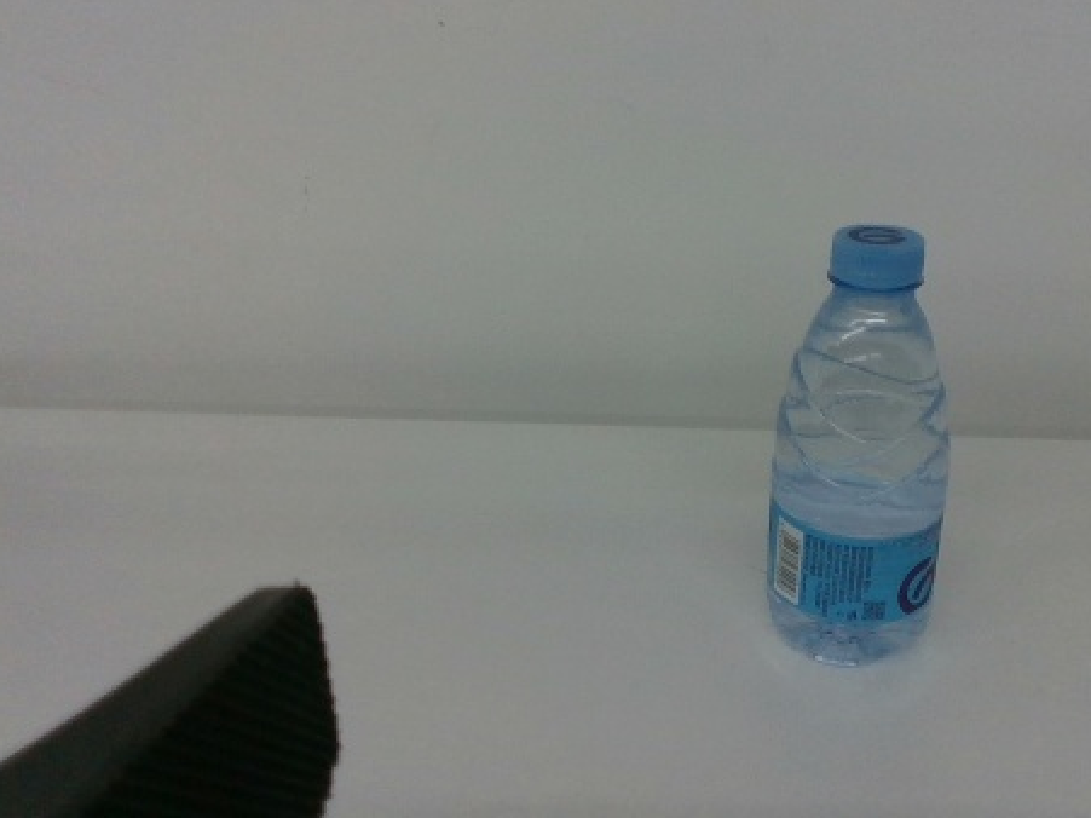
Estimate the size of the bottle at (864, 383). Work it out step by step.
Actual size: about 16.1 cm
Endpoints: (849, 665), (873, 225)
Apparent size = sqrt((873 - 849)^2 + (665 - 225)^2) = 441 px
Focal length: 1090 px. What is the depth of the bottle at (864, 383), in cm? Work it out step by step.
Depth = focal length * actual size / apparent size = 1090 * 16.1 / 441 = 39.8 cm
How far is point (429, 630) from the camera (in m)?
0.450
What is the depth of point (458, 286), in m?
0.642
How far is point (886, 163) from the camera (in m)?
0.601
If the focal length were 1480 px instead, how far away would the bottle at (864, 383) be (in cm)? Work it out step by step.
Depth = focal length * actual size / apparent size = 1480 * 16.1 / 441 = 54.0 cm
